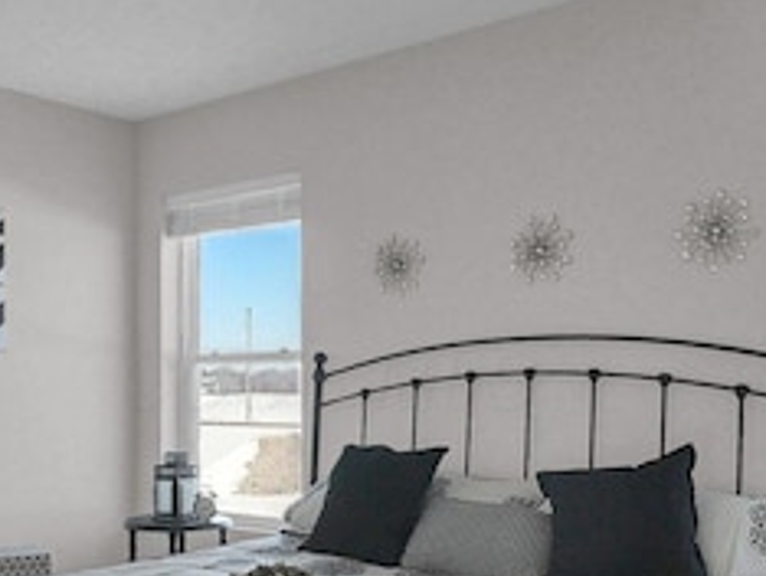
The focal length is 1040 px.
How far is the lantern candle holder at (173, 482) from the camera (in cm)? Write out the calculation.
Opposite edges: (177, 450), (175, 521)
Actual size ≈ 29.8 cm
Size in pixels = √((177 - 175)² + (521 - 450)²) = 71 px
Distance = focal length · actual size / size in pixels = 1040 · 29.8 / 71 = 436.5 cm
